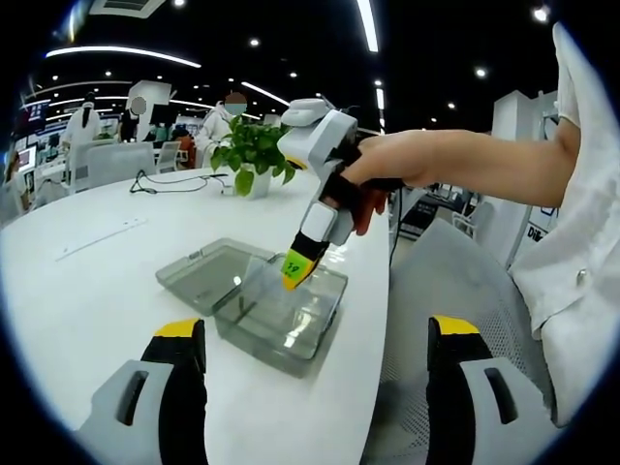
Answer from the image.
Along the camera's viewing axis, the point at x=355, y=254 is 474 millimeters out.
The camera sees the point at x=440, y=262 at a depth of 304 millimeters.
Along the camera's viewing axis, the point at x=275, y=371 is 176 millimeters out.
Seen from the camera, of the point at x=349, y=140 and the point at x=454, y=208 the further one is the point at x=454, y=208.
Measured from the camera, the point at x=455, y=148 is 144 millimeters away.
